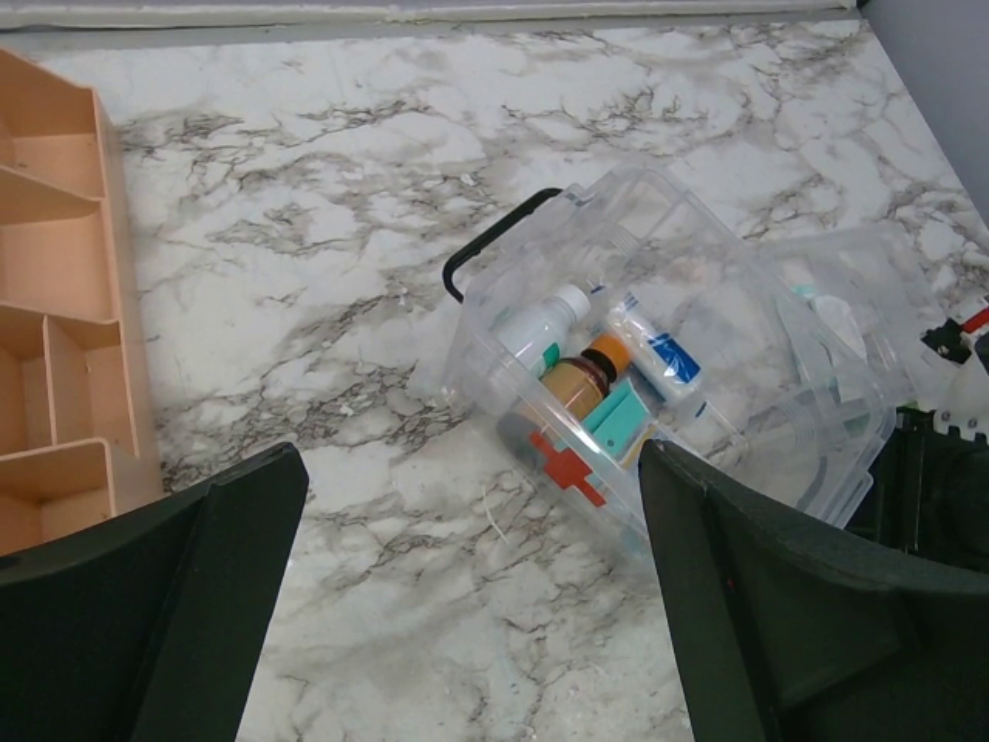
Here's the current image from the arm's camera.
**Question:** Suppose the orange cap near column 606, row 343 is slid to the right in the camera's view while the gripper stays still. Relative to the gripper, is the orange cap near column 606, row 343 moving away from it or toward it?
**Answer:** away from it

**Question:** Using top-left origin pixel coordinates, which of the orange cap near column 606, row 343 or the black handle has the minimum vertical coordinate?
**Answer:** the black handle

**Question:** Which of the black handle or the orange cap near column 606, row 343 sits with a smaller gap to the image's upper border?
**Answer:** the black handle

